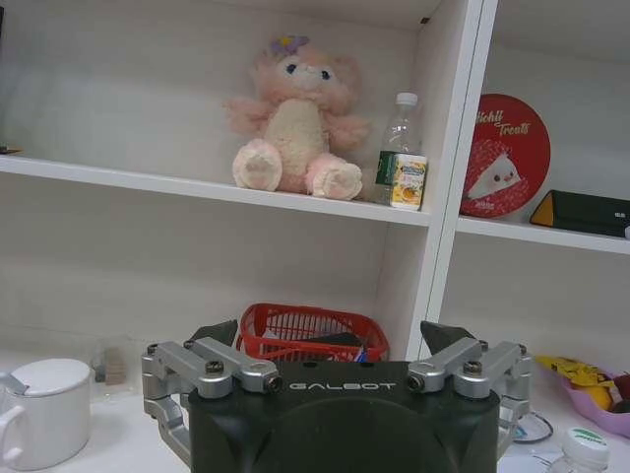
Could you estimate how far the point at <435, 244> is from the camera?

53.6 cm

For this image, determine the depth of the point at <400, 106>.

61.3 cm

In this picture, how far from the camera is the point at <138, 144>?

73.3 cm

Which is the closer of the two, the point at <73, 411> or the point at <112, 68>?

The point at <73, 411>

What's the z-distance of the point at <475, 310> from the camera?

80.7 cm

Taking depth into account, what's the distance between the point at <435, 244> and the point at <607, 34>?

47.9 cm

